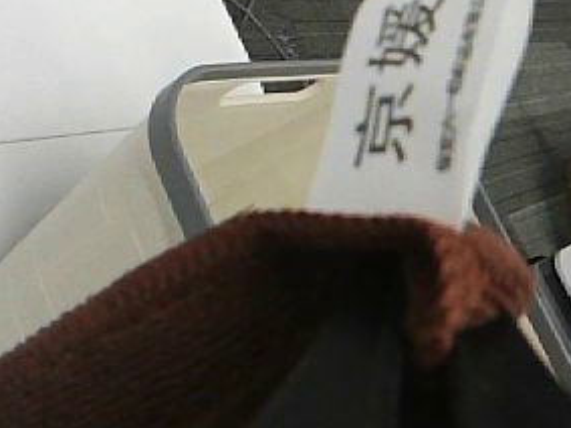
Comparing the spot at pixel <156, 87> and the spot at pixel <380, 277>, the more distant object is the spot at pixel <156, 87>.
A string stretched from the spot at pixel <192, 426> to the spot at pixel <156, 87> would measure 72 cm.
The Euclidean distance from the spot at pixel <241, 130> to the spot at pixel <537, 398> measures 60 cm.
The spot at pixel <178, 162> appears at a camera distance of 50 cm.
A string stretched from the spot at pixel <178, 162> to the spot at pixel <348, 356> would measure 41 cm.
Judging by eye, the spot at pixel <241, 130> is 68 cm from the camera.
Between the spot at pixel <348, 356> and the spot at pixel <192, 426>, the one more in the foreground is the spot at pixel <348, 356>.
The z-distance from the camera to the spot at pixel <537, 398> is 9 cm.
